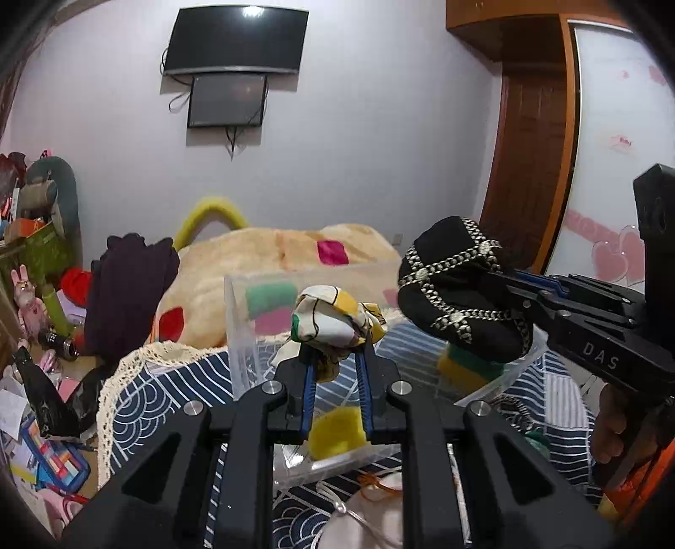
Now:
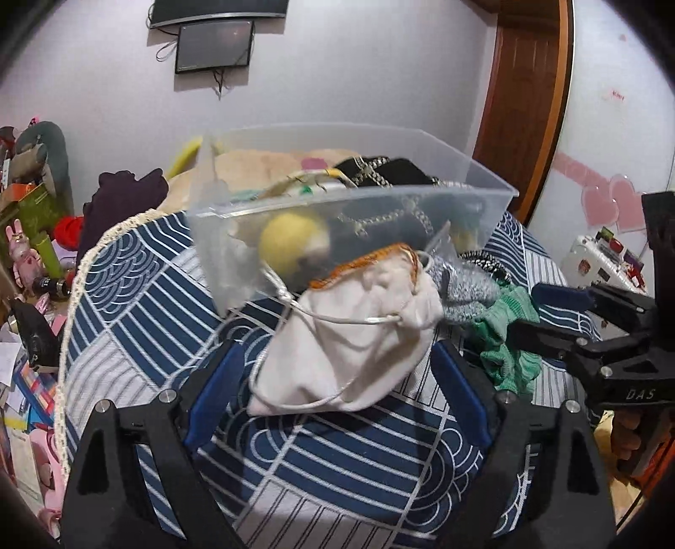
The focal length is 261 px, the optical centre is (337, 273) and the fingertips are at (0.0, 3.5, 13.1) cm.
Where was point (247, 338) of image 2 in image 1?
[299, 517]
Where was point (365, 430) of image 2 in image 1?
out of view
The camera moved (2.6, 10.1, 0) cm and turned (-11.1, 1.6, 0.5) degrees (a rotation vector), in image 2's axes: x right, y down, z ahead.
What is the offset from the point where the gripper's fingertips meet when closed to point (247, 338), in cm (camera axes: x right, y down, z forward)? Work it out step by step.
Match in image 1: (299, 517)
Lens distortion: too large to triangulate
Estimated depth ≈ 14.4 cm
Right of the camera ≈ -5.4 cm
Down from the camera ≈ 3.9 cm
Offset = (right, down, depth) − fingertips = (-5.4, 3.9, 14.4) − (0.0, 3.5, 13.1) = (-5.4, 0.4, 1.3) cm
Between the fingers? no
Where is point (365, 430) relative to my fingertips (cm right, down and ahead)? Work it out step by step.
Match in image 1: out of view, so can't triangulate
Estimated depth ≈ 11.9 cm
Right of the camera ≈ 1.5 cm
Down from the camera ≈ 8.3 cm
Offset = (right, down, depth) − fingertips = (1.5, 8.3, 11.9) − (0.0, 3.5, 13.1) = (1.5, 4.8, -1.2) cm
Between the fingers? no
